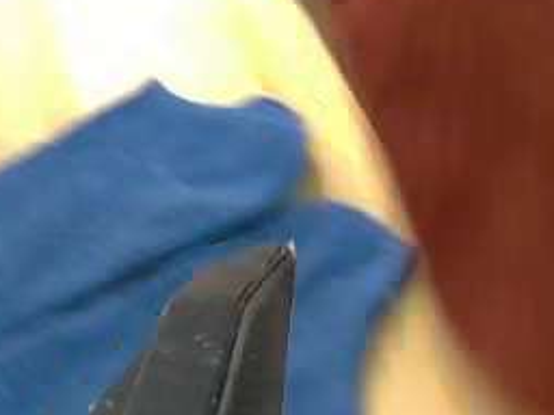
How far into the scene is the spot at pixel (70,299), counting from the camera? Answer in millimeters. Maybe 299 mm.
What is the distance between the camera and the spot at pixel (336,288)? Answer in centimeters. Around 27.5 cm.
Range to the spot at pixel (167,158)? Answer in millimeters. It's 338 mm away.
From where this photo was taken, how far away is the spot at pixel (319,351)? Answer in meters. Roughly 0.261 m from the viewpoint.
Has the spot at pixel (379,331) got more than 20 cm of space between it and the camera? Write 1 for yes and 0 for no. 1
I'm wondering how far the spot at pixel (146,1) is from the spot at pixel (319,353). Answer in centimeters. roughly 24.1 cm
